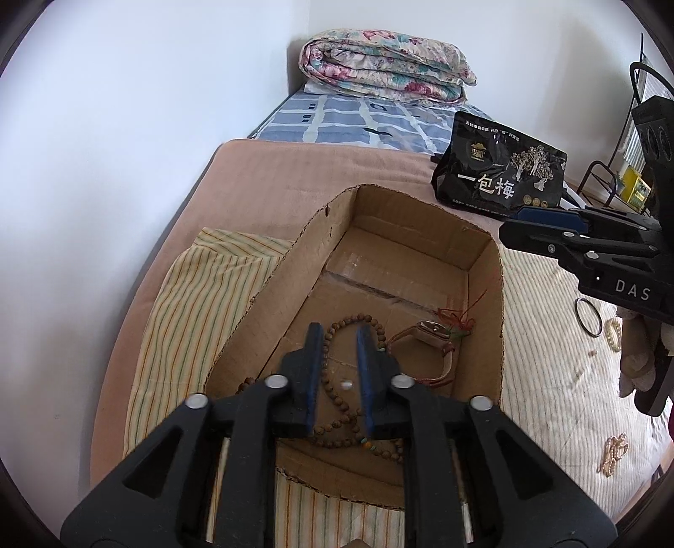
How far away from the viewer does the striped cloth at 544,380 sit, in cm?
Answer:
Roughly 19.1 centimeters
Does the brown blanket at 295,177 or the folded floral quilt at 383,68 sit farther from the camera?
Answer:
The folded floral quilt
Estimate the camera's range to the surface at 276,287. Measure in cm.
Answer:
Roughly 18.4 centimeters
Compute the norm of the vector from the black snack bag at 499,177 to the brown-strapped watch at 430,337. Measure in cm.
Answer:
Roughly 29.6 centimeters
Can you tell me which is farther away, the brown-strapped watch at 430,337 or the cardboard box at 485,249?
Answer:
The cardboard box
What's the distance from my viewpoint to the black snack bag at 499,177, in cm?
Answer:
Roughly 33.4 centimeters
